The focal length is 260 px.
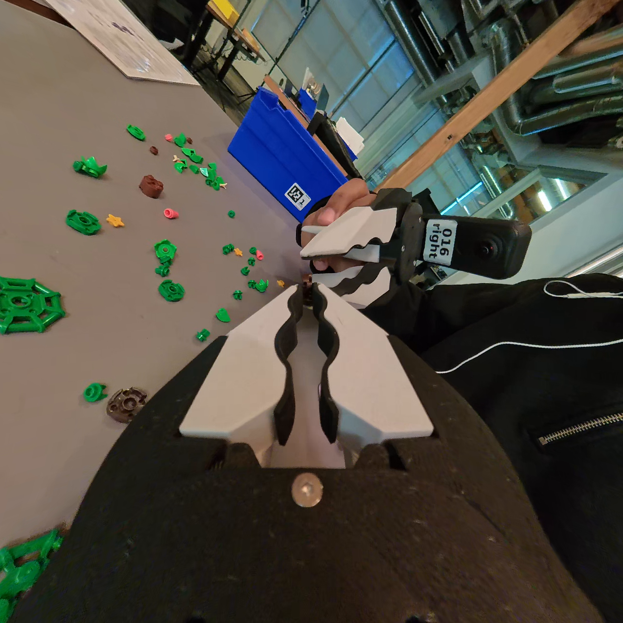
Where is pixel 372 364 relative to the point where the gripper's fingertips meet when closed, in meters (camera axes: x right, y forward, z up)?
(0.020, -0.069, -0.031)

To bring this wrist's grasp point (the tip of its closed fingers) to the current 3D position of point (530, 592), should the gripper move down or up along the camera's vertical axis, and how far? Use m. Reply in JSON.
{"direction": "down", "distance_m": 0.056}

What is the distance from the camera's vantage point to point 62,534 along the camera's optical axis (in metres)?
0.09

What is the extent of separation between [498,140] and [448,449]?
235.86 inches

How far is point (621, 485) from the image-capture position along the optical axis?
0.667 ft

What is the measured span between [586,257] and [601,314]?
124.48 inches

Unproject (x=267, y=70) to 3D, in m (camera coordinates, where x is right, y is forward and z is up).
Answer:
(-0.809, 4.844, 4.470)

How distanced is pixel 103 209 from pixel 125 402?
0.14 metres

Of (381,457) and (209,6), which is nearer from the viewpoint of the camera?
(381,457)

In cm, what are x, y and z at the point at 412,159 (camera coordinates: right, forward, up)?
(97.7, 252.6, 147.2)

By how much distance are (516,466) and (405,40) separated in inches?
271.91

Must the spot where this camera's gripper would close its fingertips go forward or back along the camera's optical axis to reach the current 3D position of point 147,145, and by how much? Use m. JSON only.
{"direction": "forward", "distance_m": 0.115}

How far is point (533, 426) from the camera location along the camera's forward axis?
263mm

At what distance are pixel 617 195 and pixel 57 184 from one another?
362.9cm

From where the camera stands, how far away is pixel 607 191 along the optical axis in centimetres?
227.0

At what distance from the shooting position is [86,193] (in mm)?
178

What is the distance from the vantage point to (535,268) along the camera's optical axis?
262.2cm

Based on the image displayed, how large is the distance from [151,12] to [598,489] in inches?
93.81

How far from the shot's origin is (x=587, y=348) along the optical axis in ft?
0.94

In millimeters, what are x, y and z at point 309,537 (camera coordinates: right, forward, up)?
(0, 44, -38)

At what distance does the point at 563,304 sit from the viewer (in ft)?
1.10

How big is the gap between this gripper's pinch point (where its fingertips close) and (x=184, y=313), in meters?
0.09

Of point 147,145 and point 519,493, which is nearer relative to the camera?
point 519,493

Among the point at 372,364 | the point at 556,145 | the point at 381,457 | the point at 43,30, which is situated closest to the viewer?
the point at 381,457

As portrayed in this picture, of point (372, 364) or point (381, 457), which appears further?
point (372, 364)

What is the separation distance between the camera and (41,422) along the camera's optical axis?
3.98 inches

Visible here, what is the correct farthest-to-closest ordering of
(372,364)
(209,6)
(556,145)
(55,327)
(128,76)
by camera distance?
(556,145)
(209,6)
(128,76)
(55,327)
(372,364)
